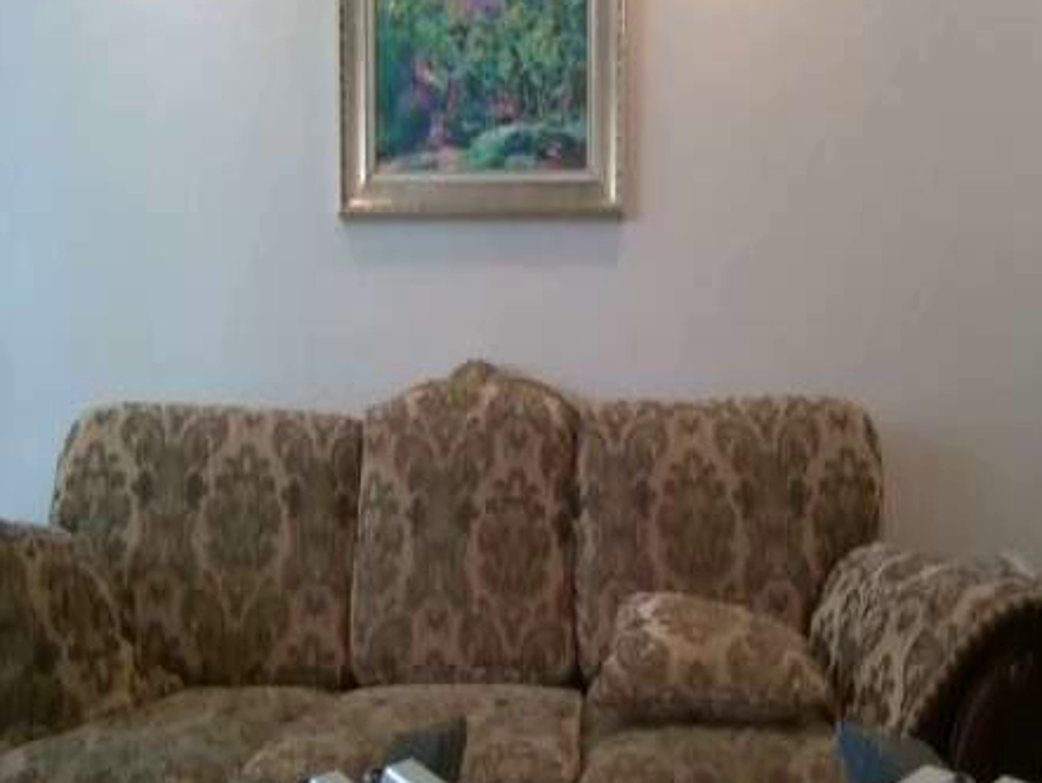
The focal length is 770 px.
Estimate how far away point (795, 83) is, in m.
2.132
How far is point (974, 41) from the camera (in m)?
2.127
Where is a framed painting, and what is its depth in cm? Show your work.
Position in the image: (482, 15)
Edges: (343, 63), (621, 63)
Size in the image = 621 − 343 = 278 px
True size ≈ 77.0 cm
Depth = focal length × true size ÷ size in the image = 770 × 77.0 ÷ 278 = 213.3 cm
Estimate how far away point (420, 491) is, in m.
1.840
